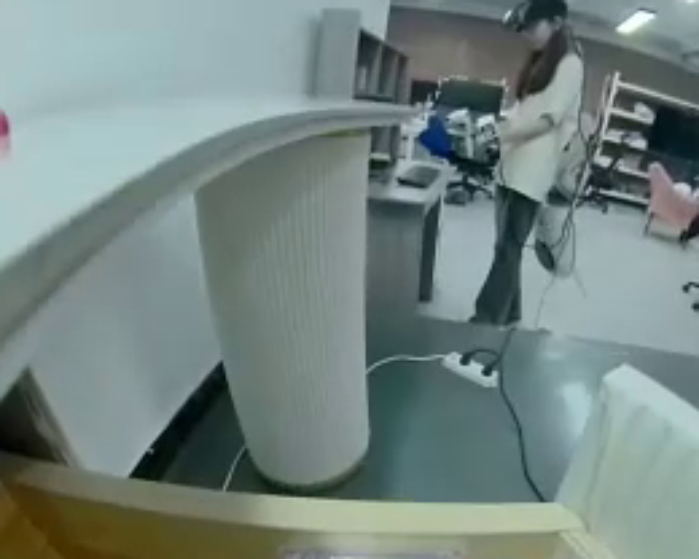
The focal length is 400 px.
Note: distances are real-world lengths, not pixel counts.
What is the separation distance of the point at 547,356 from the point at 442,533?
135.3 centimetres

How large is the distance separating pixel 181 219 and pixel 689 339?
2.610m

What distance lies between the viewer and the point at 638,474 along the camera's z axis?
4.18 inches

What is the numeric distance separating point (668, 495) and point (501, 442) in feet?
3.201

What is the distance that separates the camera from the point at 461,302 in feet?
7.701

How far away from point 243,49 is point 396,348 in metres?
0.998

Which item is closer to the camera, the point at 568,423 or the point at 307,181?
the point at 307,181

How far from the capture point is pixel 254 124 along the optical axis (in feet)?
0.679

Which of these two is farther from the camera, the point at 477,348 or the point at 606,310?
the point at 606,310

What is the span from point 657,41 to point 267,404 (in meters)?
6.871

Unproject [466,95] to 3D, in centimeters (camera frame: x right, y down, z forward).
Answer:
(103.8, -189.0, 398.1)

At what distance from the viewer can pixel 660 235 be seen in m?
4.049

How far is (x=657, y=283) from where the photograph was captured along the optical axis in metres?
2.678

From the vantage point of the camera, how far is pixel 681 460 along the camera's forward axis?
90 mm

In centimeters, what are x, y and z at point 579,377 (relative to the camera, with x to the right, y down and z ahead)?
(75.4, 32.1, 119.1)

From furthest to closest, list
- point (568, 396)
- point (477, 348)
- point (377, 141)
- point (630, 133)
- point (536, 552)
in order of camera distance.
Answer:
point (630, 133) > point (377, 141) > point (477, 348) > point (568, 396) > point (536, 552)

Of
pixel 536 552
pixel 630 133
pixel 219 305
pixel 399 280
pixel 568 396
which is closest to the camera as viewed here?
pixel 536 552

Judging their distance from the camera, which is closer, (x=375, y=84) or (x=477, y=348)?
(x=477, y=348)

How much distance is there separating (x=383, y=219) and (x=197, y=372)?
837 mm

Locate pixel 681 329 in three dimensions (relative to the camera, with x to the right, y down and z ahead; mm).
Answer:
(2063, 246, 1987)

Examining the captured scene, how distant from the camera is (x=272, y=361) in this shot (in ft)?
2.491

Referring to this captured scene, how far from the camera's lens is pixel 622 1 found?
3.995 m

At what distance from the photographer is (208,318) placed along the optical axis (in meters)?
1.184
